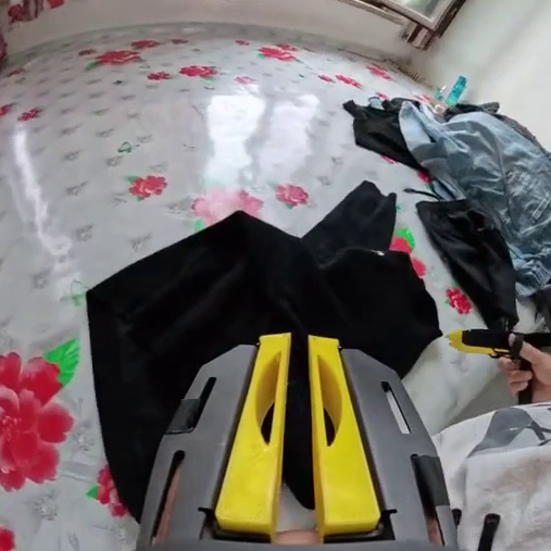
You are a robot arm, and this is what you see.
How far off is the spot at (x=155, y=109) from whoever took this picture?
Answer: Depth: 0.731 m.
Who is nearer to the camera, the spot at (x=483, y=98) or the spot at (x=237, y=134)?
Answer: The spot at (x=237, y=134) is in front.
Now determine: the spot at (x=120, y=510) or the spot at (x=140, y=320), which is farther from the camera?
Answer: The spot at (x=140, y=320) is deeper.
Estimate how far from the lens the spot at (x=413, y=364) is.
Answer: I'd estimate 0.454 m.
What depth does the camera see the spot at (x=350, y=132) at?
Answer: Roughly 0.891 m.
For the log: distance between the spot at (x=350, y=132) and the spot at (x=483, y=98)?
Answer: Approximately 1.342 m.
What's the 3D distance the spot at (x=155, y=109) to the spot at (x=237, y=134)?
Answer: The distance is about 0.240 m.
